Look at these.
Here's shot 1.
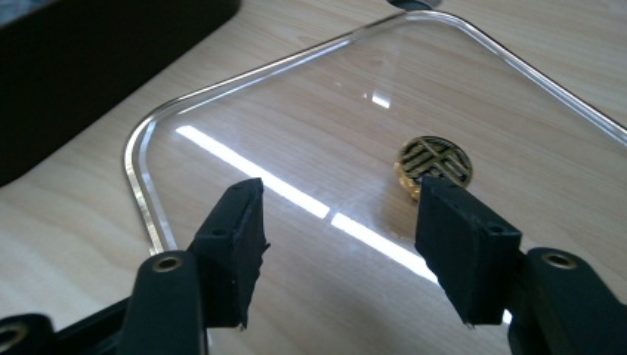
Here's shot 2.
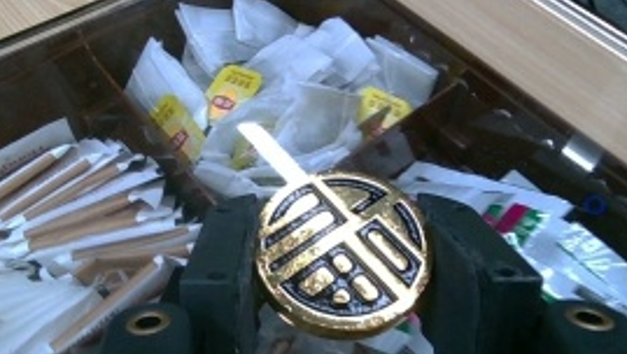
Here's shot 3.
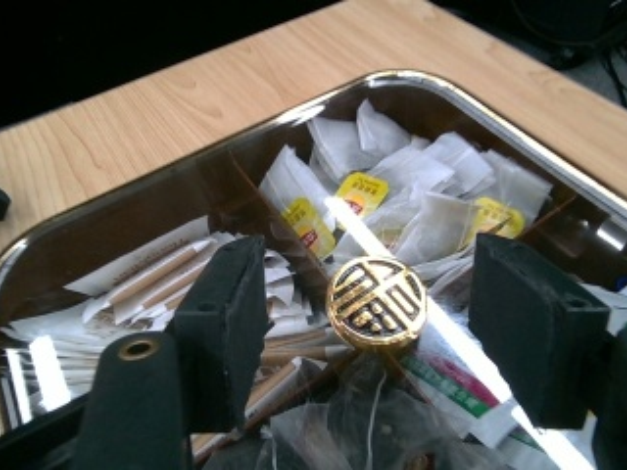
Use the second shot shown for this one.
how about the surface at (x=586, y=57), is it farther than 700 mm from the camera Nope
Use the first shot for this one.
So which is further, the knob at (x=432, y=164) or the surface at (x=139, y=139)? The surface at (x=139, y=139)
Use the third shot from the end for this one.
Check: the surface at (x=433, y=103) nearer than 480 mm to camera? Yep
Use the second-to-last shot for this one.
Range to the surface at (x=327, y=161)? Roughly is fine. About 206 mm
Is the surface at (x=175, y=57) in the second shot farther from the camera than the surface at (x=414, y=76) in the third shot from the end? Yep
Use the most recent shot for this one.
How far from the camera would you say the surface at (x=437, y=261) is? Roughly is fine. About 180 mm
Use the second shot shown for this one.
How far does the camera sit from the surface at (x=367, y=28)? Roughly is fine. About 260 mm
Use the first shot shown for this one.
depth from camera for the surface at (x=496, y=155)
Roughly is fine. About 178 mm
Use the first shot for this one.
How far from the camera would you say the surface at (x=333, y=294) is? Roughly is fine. About 140 mm
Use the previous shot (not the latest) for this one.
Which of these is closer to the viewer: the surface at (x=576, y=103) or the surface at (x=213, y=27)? The surface at (x=213, y=27)
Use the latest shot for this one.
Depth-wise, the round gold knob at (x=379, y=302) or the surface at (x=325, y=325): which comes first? The round gold knob at (x=379, y=302)
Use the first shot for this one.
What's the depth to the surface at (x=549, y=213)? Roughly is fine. About 159 mm
